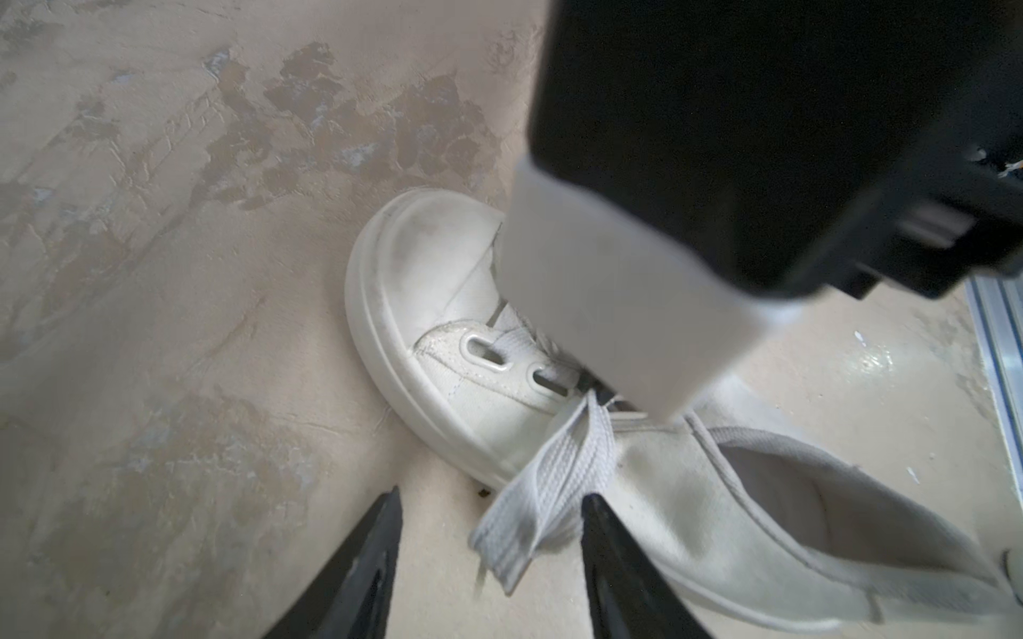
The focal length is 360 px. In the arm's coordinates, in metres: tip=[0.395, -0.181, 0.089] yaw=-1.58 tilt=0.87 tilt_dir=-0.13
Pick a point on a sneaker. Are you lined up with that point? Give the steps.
Sneaker: pixel (769, 531)
Spot straight below the gripper: (483, 511)
Gap right in the picture ≈ 0.094 m
Gap up in the picture ≈ -0.008 m
Picture right, in the arm's axes = (cos(yaw), sin(yaw)) = (cos(-1.58), sin(-1.58)) = (-0.009, -1.000)
Picture up, in the arm's axes = (-sin(yaw), cos(yaw)) = (1.000, -0.009)
Move = gap right × picture right + gap up × picture up = 0.094 × (-0.009, -1.000) + (-0.008) × (1.000, -0.009) = (-0.009, -0.094) m
Target = tip + move = (0.395, -0.181) + (-0.009, -0.094) = (0.386, -0.275) m
Distance to move = √((-0.009)² + (-0.094)²) = 0.094 m
Lined up (within 0.02 m)? 0.094 ≥ 0.02, so no
